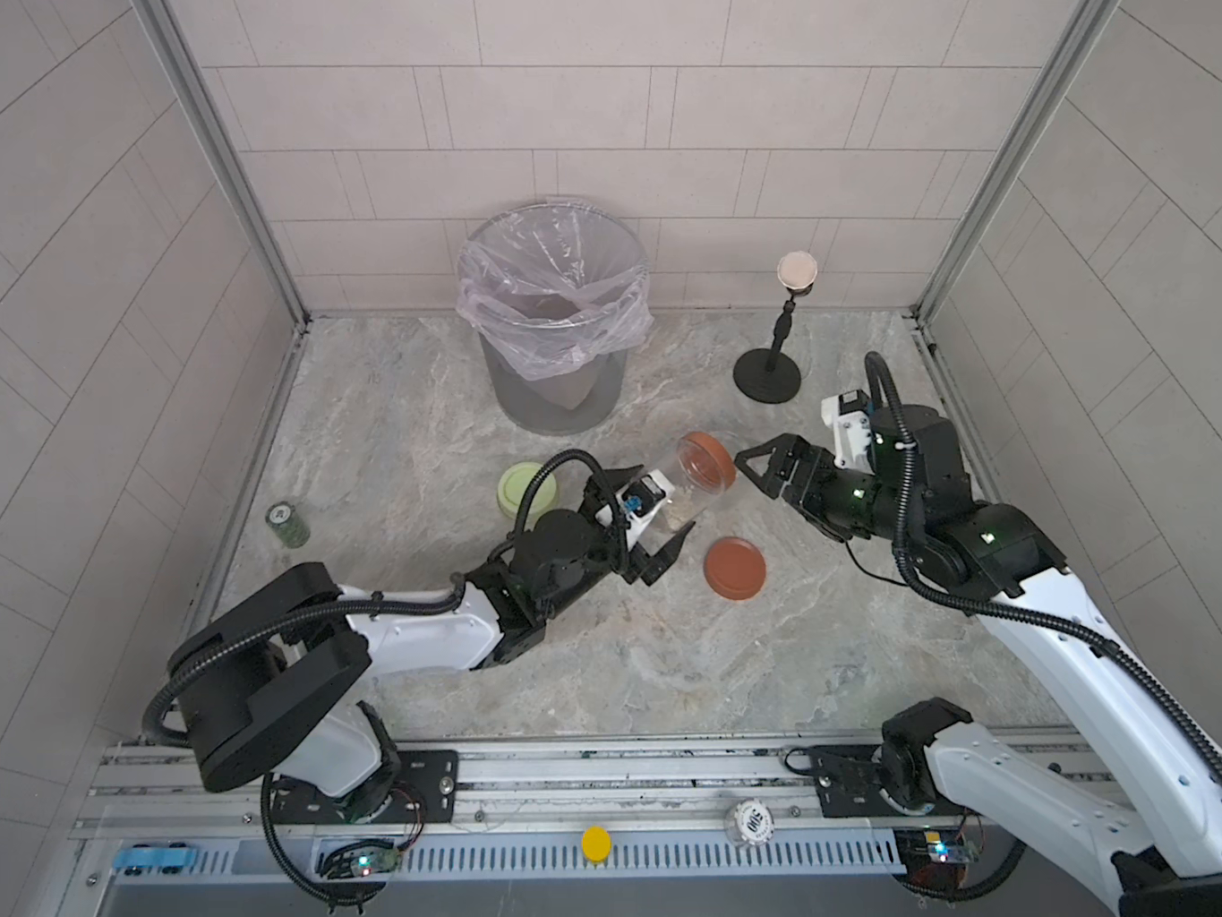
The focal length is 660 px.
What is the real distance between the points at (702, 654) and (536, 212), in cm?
65.3
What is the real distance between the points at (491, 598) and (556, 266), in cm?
53.7
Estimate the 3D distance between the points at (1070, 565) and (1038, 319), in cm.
62.8
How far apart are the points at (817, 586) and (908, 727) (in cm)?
25.0
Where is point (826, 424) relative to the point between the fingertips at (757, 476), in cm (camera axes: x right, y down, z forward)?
6.3, -6.3, -4.1
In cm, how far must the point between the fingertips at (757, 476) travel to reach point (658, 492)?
14.3
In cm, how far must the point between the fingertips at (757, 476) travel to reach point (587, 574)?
22.2
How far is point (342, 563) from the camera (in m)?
0.913
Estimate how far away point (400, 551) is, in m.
0.922
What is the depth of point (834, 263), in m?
1.184
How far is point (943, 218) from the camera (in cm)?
110.7
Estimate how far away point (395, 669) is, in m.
0.525
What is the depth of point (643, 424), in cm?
107.2
